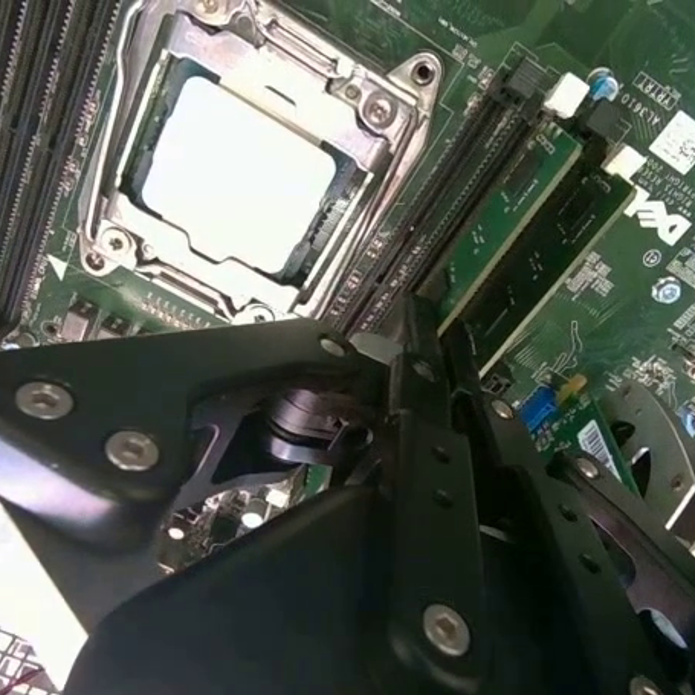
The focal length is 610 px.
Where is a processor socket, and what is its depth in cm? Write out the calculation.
Pixel: (257, 151)
Edges: (108, 118), (390, 205)
Apparent span = √((390 − 108)² + (205 − 118)²) = 295 px
Real span ≈ 7.7 cm
Distance from the camera = focal length × real span ÷ apparent span = 610 × 7.7 ÷ 295 = 15.9 cm
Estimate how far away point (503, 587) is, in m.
0.084
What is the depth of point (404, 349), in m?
0.137
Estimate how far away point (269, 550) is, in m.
0.074
